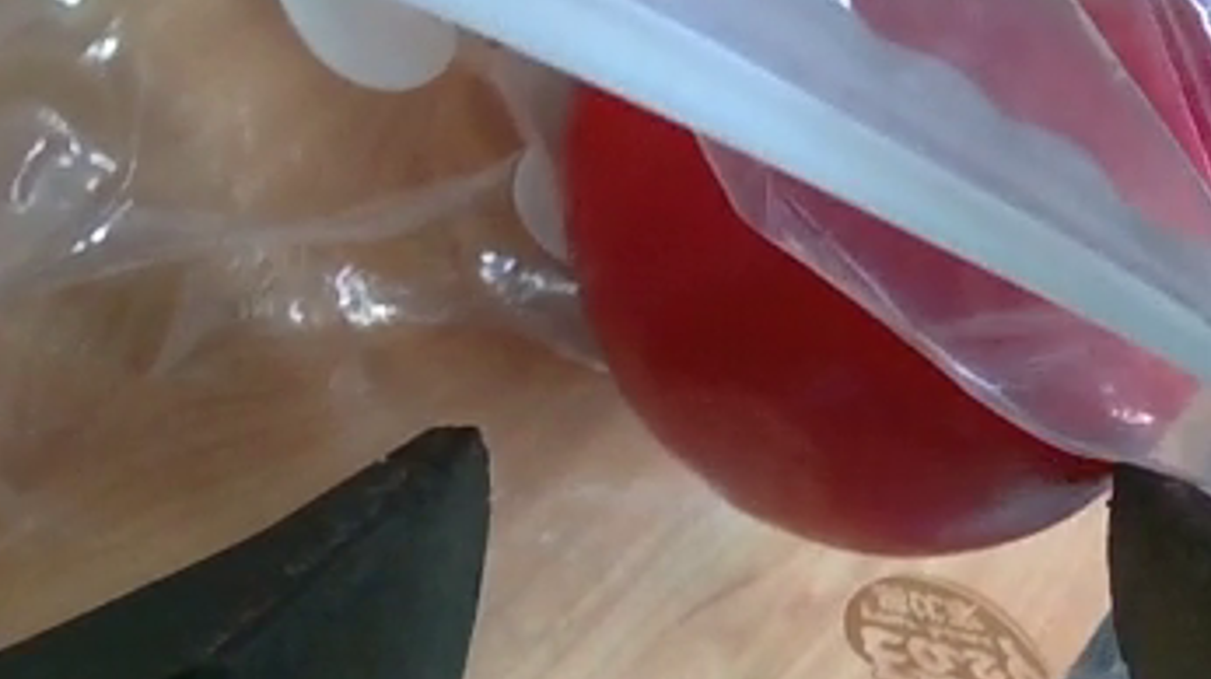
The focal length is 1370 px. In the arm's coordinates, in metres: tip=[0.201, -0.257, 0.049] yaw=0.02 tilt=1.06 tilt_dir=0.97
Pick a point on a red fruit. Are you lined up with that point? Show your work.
Red fruit: at (757, 369)
Going straight down, the gripper lands at: (791, 473)
Offset right in the image ≈ -0.013 m
Offset up in the image ≈ 0.013 m
Image right, in the arm's axes = (cos(yaw), sin(yaw)) = (cos(0.02), sin(0.02)) = (1.000, 0.020)
Image up, in the arm's axes = (-sin(yaw), cos(yaw)) = (-0.020, 1.000)
Move = offset right × image right + offset up × image up = -0.013 × (1.000, 0.020) + 0.013 × (-0.020, 1.000) = (-0.013, 0.013) m
Target = tip + move = (0.201, -0.257) + (-0.013, 0.013) = (0.188, -0.244) m
Length of the move = √((-0.013)² + 0.013²) = 0.018 m
Lined up (within 0.02 m)? 0.018 < 0.02, so yes
